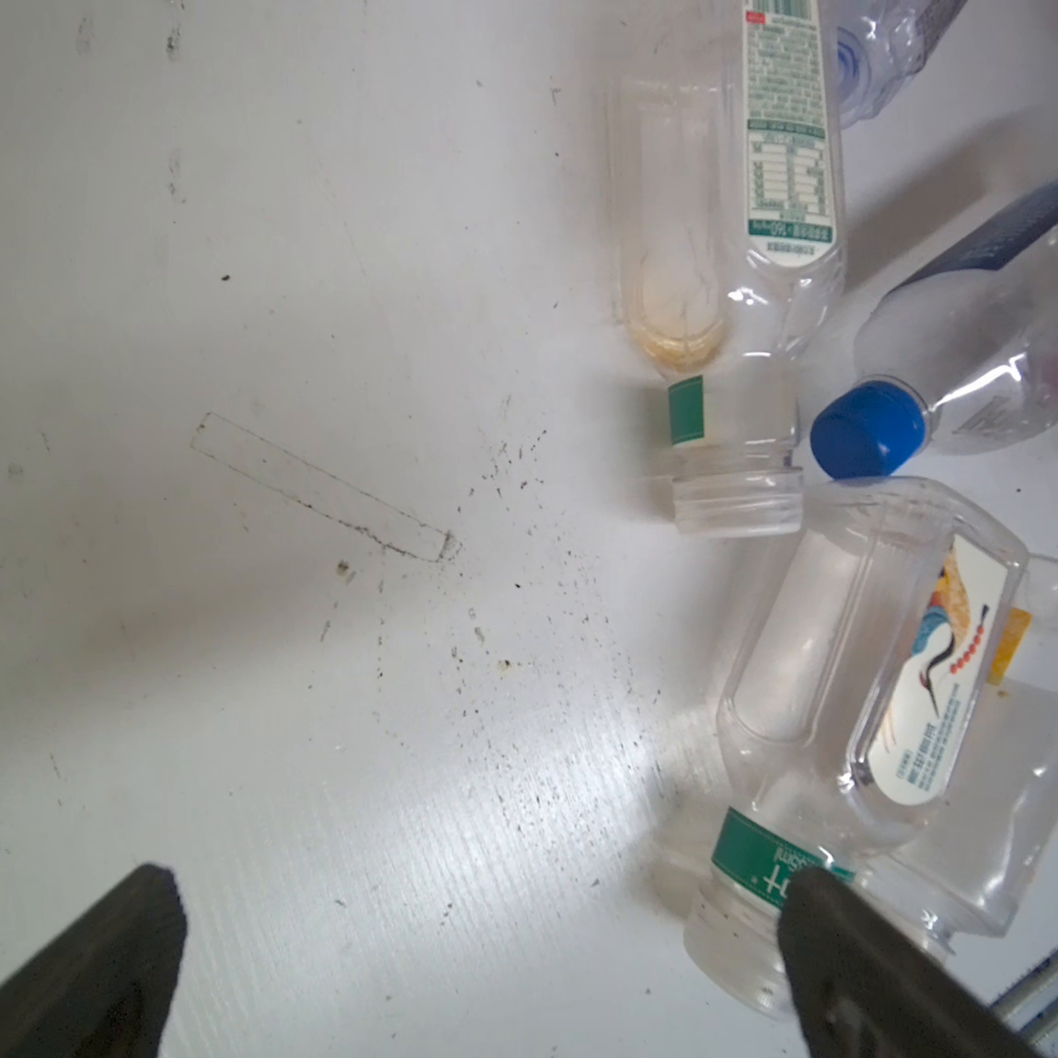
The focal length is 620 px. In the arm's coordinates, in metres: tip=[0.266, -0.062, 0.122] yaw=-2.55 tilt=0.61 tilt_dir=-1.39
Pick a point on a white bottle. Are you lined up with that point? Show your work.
White bottle: pixel (1004, 331)
Going straight down, the gripper lands at: (393, 745)
Error right in the picture ≈ 0.186 m
Error up in the picture ≈ 0.124 m
Picture right, in the arm's axes = (cos(yaw), sin(yaw)) = (cos(-2.55), sin(-2.55)) = (-0.830, -0.558)
Picture up, in the arm's axes = (-sin(yaw), cos(yaw)) = (0.558, -0.830)
Move = error right × picture right + error up × picture up = 0.186 × (-0.830, -0.558) + 0.124 × (0.558, -0.830) = (-0.085, -0.207) m
New position = tip + move = (0.266, -0.062) + (-0.085, -0.207) = (0.181, -0.269) m
Distance to move = √((-0.085)² + (-0.207)²) = 0.224 m
Lined up (within 0.02 m)? 0.224 ≥ 0.02, so no
